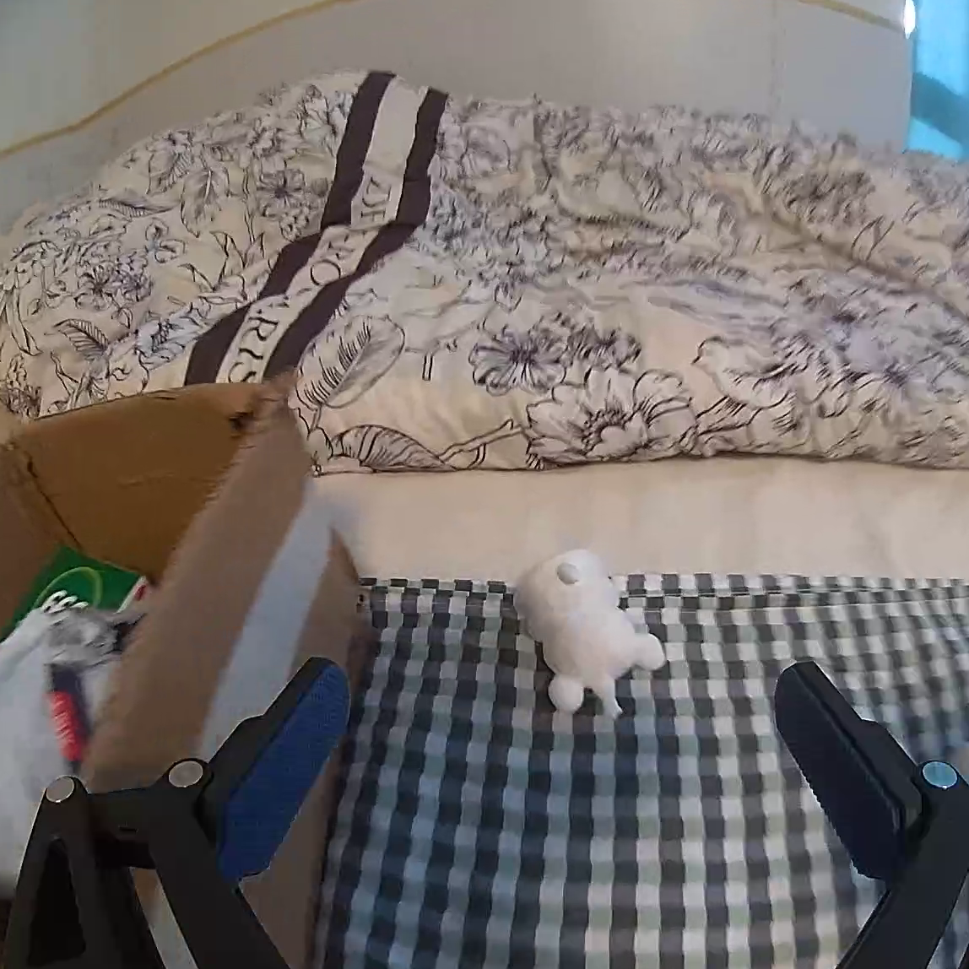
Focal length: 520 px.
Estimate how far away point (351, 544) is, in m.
0.314
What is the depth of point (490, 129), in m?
0.582
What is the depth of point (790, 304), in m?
0.372
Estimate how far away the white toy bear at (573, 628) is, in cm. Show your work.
True size ≈ 6.5 cm
Endpoints: (530, 569), (615, 685)
Size in the image = √((615 - 530)² + (685 - 569)²) = 144 px
Depth = focal length · true size / size in the image = 520 · 6.5 / 144 = 23.5 cm
